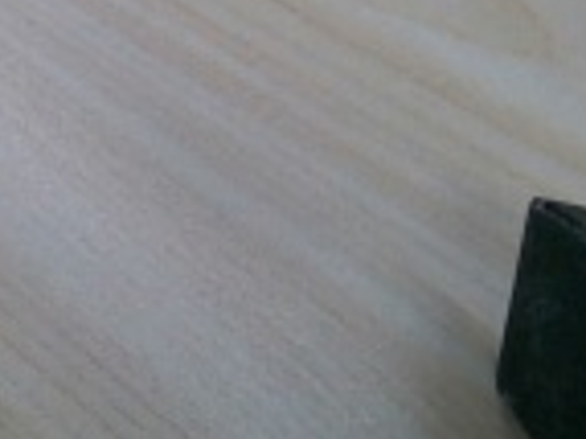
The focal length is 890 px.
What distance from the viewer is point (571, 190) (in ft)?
0.416

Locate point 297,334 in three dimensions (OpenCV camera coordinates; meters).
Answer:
(0.000, 0.013, 0.109)

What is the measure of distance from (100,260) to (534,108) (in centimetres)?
6.3

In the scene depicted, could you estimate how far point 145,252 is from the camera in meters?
0.109

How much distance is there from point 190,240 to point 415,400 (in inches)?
1.24

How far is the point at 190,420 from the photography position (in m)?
0.102

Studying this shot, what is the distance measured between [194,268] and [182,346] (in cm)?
1.0

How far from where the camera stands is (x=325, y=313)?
111 mm

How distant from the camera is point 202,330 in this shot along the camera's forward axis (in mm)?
107

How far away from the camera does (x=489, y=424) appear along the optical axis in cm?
11.0

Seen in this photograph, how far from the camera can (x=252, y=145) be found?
119 millimetres

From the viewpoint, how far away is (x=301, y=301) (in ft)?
0.365

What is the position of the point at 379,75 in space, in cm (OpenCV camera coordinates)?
(1.1, -2.0, 12.9)

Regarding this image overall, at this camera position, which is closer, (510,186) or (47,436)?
(47,436)

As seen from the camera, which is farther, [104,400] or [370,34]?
[370,34]

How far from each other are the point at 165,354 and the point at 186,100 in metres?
0.036

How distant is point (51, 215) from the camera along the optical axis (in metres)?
0.109

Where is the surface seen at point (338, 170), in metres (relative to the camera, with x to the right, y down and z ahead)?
(0.005, -0.006, 0.121)

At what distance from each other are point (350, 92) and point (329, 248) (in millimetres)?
24
